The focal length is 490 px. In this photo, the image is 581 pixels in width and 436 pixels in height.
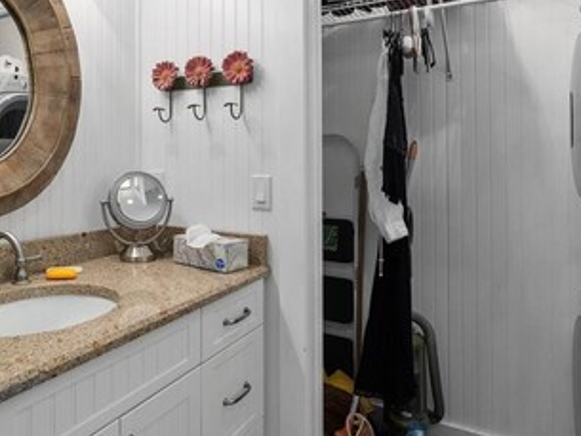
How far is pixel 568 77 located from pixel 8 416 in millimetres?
2229

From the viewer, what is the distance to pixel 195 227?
180 cm

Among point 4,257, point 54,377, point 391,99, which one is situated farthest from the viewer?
point 391,99

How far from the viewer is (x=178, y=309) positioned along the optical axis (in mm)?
1283

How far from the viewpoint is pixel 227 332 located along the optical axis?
157cm

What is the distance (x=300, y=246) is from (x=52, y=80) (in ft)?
3.41

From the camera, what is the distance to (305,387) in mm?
1820

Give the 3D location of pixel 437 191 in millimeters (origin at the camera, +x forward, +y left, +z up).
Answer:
(2380, -611, 135)

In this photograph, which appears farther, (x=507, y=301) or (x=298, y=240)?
(x=507, y=301)

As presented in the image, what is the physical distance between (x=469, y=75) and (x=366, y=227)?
2.64ft

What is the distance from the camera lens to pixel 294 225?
5.78ft

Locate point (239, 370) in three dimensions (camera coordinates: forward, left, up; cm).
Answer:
(165, 18, -48)

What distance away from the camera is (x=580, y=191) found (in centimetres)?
177

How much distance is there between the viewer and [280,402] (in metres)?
1.85

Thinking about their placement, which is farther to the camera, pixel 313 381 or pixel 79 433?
pixel 313 381

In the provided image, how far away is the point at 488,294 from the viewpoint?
2.36 meters

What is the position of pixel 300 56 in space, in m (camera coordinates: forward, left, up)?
(1.68, -0.02, 0.56)

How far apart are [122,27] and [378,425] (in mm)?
2093

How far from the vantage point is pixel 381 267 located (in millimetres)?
2249

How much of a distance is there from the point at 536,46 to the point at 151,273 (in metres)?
1.76

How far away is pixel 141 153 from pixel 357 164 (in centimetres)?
104

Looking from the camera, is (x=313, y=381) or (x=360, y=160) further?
(x=360, y=160)

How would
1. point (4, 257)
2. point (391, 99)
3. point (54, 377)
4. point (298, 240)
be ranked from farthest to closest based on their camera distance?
point (391, 99) > point (298, 240) > point (4, 257) > point (54, 377)
